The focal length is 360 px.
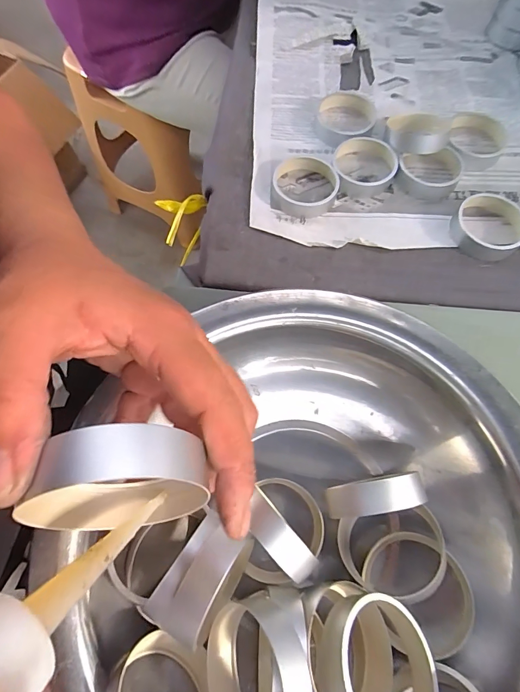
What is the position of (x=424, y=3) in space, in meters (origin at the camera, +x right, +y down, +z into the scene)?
(0.213, -0.444, 0.467)

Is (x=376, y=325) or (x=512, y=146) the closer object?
(x=376, y=325)

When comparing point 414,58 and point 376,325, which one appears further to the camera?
point 414,58

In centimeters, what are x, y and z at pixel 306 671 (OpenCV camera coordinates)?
(2.3, 16.2, 18.2)

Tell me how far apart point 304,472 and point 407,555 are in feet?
0.30

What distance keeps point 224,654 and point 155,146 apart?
2.953ft

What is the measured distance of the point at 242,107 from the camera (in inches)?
16.16

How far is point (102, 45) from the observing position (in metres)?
0.61

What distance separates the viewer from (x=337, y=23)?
1.435 feet

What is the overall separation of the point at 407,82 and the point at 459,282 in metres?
0.26

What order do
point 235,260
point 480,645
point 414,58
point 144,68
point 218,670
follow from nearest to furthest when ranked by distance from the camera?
point 218,670 < point 480,645 < point 235,260 < point 414,58 < point 144,68

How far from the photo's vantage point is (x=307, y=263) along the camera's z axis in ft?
1.13

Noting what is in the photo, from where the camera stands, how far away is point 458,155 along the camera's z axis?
1.207 feet

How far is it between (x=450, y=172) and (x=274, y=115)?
0.20 metres

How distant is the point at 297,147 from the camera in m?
0.39

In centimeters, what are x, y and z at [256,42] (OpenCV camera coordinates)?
(-0.4, -36.5, 43.3)

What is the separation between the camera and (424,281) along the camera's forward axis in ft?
1.11

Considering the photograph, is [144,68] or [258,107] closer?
[258,107]

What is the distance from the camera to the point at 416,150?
1.172ft

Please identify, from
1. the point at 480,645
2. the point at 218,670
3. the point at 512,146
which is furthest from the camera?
the point at 512,146

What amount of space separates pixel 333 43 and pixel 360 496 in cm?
50.0

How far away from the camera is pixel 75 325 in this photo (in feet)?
0.46

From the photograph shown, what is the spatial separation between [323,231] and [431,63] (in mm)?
273
